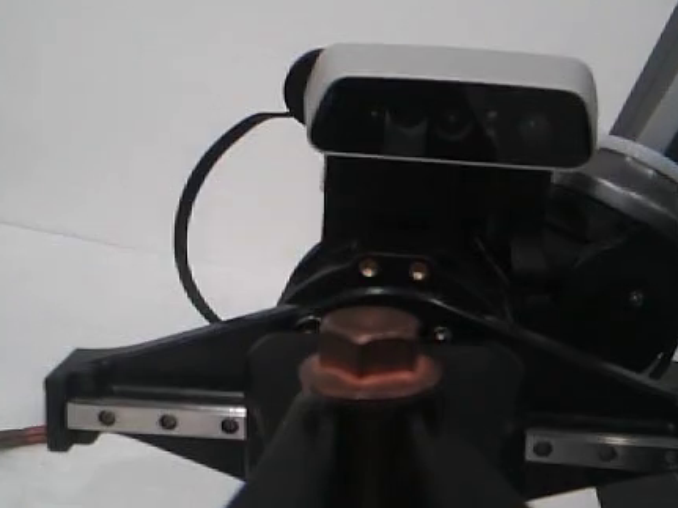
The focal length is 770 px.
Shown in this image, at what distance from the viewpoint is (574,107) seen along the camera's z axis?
19.2 centimetres

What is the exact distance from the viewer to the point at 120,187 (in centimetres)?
80.2

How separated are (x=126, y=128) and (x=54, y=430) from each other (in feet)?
2.040

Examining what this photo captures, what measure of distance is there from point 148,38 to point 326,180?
590 mm

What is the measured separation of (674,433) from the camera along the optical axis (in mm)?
195

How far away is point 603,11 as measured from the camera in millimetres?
678

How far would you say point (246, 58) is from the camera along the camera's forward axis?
0.739 m

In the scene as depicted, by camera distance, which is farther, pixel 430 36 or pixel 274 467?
pixel 430 36

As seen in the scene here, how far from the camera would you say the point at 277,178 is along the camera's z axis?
769 millimetres

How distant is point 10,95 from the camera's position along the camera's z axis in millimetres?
788

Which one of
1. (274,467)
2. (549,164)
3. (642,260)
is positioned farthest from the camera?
(642,260)

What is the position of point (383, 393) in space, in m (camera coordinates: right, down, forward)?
(0.006, 0.018, 0.102)

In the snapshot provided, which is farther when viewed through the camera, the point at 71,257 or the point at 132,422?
the point at 71,257

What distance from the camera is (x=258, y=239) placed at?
2.600ft

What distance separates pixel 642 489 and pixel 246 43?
0.508 meters

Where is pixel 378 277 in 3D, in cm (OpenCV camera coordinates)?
(1.0, 0.6, 20.1)

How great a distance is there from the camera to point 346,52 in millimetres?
199

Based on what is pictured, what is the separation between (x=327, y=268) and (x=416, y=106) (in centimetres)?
4.8

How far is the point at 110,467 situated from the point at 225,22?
0.444 metres

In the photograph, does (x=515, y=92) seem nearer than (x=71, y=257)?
Yes

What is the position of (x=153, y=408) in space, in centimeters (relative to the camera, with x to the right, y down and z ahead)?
(-4.6, 3.9, 19.8)

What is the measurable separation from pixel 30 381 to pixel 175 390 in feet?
1.198

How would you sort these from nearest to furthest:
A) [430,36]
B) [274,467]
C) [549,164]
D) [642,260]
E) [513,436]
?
1. [274,467]
2. [513,436]
3. [549,164]
4. [642,260]
5. [430,36]
